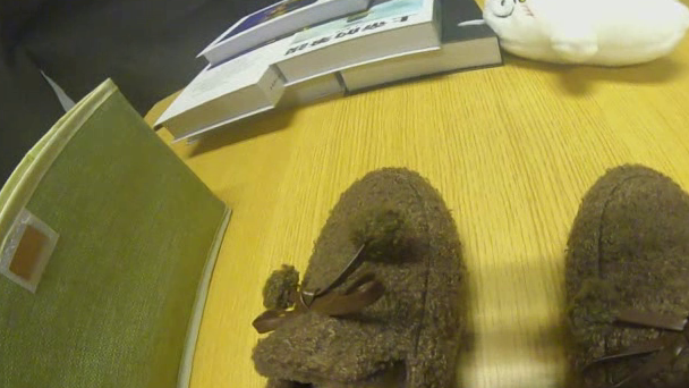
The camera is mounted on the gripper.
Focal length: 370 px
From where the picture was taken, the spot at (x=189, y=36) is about 733 millimetres away.
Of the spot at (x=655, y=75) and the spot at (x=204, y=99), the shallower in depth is the spot at (x=655, y=75).
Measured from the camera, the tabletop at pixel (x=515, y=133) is 257 millimetres away.
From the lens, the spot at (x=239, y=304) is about 266 millimetres away.
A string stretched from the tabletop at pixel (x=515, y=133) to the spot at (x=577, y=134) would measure 47 millimetres.
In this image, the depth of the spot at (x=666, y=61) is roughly 243 millimetres.
